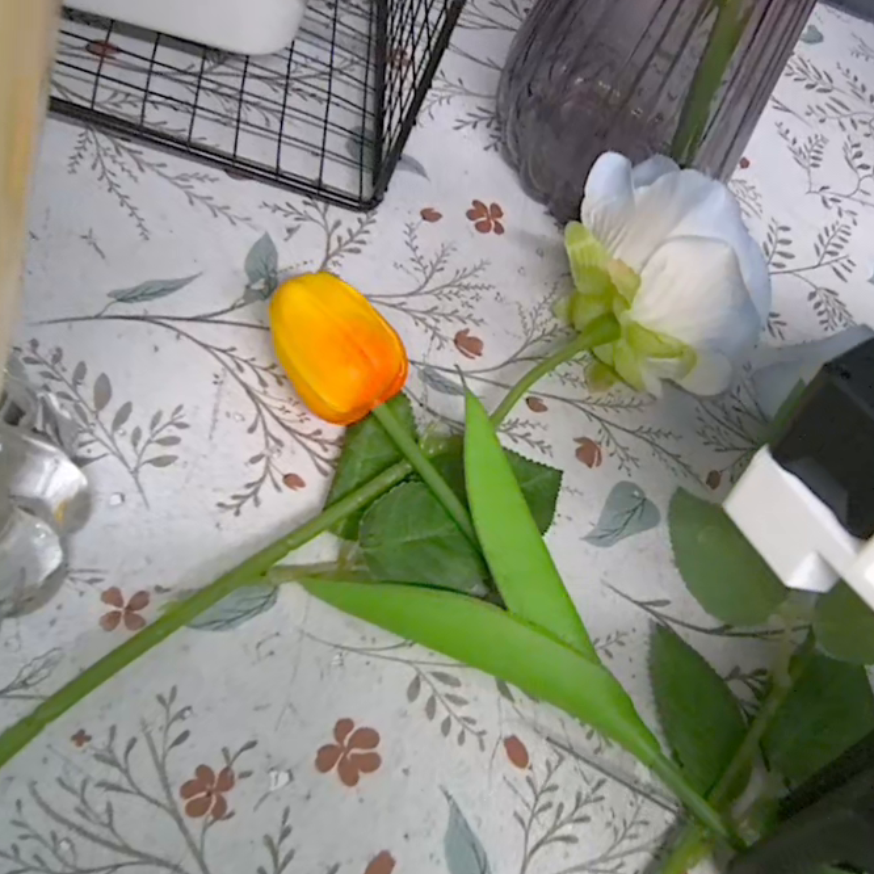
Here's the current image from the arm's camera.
I'm about to grab the orange bud flower seen at (341, 353). How wide is it, in centimeters? Round it.
3 centimeters
So how far away from us is the orange bud flower seen at (341, 353) in this picture, in centimeters? Round it.
25 centimeters
